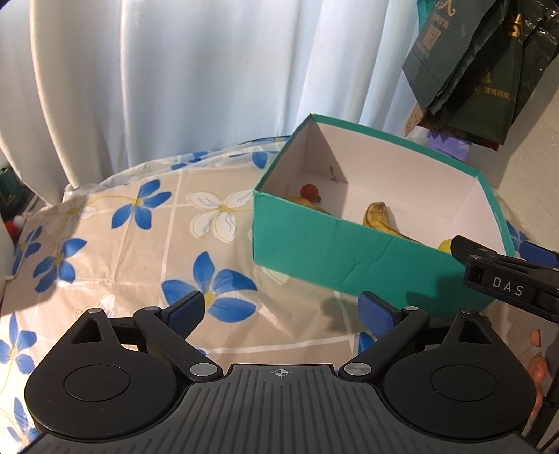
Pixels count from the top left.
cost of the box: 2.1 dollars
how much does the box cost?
2.1 dollars

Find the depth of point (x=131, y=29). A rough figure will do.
Point (x=131, y=29) sits about 25 cm away.

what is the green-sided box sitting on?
it's sitting on a table covered with a floral cloth.

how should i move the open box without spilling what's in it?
keep it level and lift slowly

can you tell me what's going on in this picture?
a black gripper is held in front of a table by a pale curtain, with an open box holding a few small items on a flowery cloth.

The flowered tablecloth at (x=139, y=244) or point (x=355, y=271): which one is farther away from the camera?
The flowered tablecloth at (x=139, y=244).

